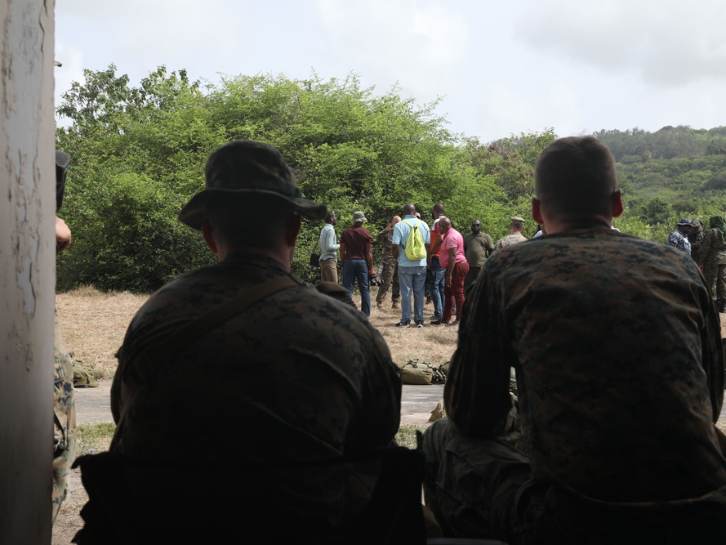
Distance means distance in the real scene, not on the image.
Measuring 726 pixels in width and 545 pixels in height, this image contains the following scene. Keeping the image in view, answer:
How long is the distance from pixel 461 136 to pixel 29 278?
22.9m

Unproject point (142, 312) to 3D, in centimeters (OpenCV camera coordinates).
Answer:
(-55, 10, 194)

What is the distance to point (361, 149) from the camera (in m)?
22.0

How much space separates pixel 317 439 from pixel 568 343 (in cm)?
82

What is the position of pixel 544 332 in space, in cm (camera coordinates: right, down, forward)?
(52, 17, 223)

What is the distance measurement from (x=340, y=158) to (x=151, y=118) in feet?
25.3

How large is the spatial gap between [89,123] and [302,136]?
36.0 feet

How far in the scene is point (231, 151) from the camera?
221 centimetres

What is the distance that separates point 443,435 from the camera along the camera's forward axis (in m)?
2.80

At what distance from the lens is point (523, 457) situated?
8.26ft

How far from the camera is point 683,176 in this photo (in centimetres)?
8032

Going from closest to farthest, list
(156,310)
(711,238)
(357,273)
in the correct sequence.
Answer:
(156,310)
(357,273)
(711,238)

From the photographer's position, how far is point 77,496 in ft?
13.2

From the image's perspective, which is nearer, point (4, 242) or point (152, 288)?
point (4, 242)

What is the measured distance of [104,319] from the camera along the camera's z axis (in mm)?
13807

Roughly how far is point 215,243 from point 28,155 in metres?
0.55

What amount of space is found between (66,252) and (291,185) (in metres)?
22.0

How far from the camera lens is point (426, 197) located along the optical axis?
72.4 ft

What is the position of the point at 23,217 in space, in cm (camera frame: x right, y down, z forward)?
(-90, -15, 205)

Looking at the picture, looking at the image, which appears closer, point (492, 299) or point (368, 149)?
point (492, 299)

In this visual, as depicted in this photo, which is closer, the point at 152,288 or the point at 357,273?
the point at 357,273

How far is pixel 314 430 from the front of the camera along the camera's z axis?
176cm

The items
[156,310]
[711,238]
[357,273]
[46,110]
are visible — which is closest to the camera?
[156,310]
